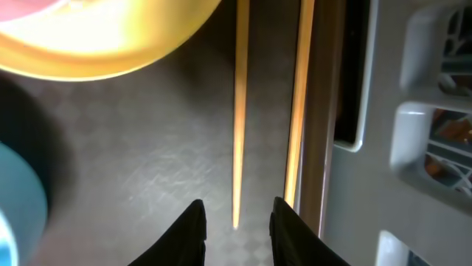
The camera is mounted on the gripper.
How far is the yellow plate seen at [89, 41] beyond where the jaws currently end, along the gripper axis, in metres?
0.070 m
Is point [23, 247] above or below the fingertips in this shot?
below
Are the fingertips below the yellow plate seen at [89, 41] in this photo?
yes
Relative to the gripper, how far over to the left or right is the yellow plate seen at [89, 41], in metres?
0.081 m to the left
